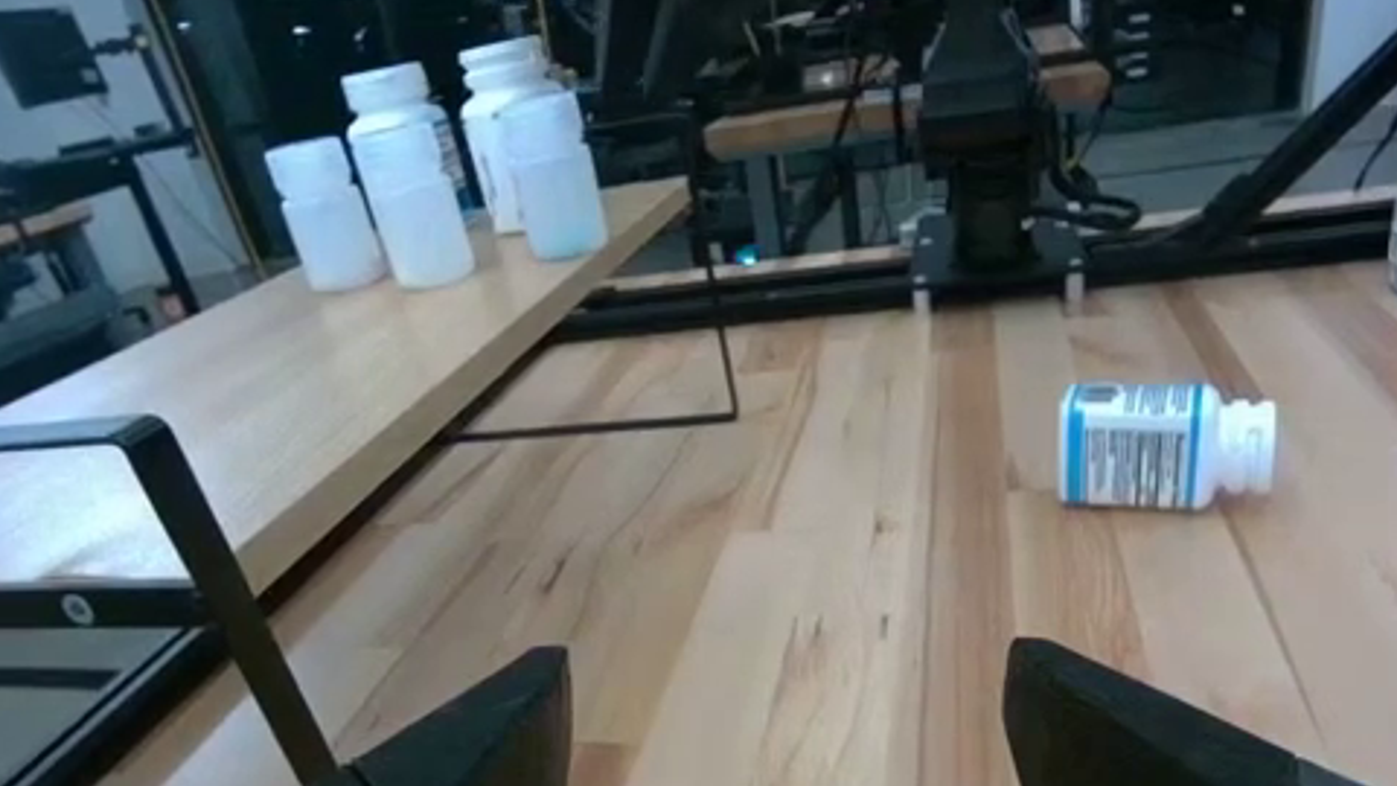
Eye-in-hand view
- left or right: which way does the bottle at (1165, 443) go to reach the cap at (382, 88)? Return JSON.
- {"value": "left"}
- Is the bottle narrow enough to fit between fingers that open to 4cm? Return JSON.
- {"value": false}
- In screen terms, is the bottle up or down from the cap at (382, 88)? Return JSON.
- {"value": "down"}
